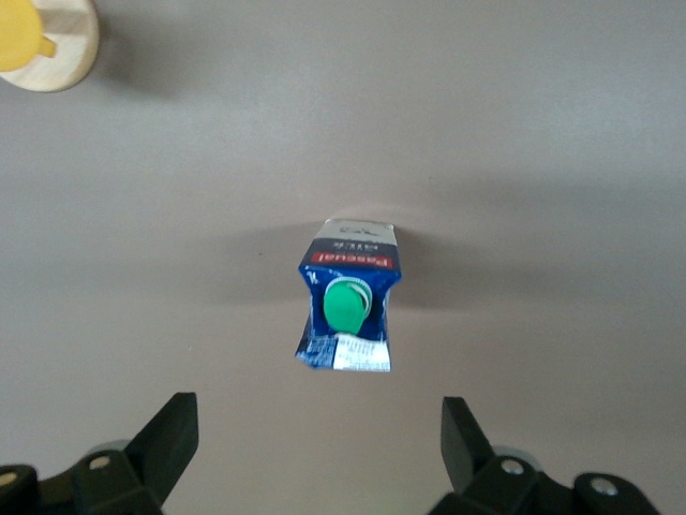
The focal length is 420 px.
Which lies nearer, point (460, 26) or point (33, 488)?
point (33, 488)

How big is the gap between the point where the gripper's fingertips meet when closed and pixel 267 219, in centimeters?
33.2

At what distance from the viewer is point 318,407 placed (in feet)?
1.721

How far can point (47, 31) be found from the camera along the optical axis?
1.356 feet

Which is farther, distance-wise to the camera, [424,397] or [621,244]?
[424,397]

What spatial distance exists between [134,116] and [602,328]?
0.577 metres

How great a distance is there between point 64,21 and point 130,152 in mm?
133

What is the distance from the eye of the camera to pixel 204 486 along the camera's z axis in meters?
0.567

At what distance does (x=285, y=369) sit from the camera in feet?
1.686

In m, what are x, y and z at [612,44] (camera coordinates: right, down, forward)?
(0.261, -0.213, 0.403)

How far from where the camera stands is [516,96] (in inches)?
16.53

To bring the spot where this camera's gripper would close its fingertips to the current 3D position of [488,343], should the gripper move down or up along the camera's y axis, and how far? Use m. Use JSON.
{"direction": "down", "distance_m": 0.034}

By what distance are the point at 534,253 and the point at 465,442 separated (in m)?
0.386

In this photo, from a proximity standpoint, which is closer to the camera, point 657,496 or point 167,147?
point 167,147

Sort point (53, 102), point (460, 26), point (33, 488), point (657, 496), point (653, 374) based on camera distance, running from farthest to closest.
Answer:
1. point (657, 496)
2. point (653, 374)
3. point (53, 102)
4. point (460, 26)
5. point (33, 488)

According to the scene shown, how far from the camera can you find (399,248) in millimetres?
466

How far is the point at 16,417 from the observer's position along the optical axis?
55.3cm

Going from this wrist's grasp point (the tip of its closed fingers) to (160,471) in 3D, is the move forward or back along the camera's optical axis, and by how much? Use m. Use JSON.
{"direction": "back", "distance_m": 0.042}

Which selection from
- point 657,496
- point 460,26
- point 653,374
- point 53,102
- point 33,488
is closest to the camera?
point 33,488

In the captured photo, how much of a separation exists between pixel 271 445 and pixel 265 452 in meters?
0.014

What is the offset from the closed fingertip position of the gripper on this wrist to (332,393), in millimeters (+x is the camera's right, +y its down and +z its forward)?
(-7, 101, 354)

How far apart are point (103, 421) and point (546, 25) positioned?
27.46 inches

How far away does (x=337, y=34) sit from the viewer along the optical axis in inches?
16.33

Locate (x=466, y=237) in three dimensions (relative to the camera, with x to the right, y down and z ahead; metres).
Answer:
(0.133, -0.027, 0.460)

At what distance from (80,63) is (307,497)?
584 mm

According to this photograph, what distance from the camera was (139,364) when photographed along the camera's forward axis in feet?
1.717

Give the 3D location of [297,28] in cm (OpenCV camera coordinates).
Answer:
(-4.9, -23.5, 41.5)
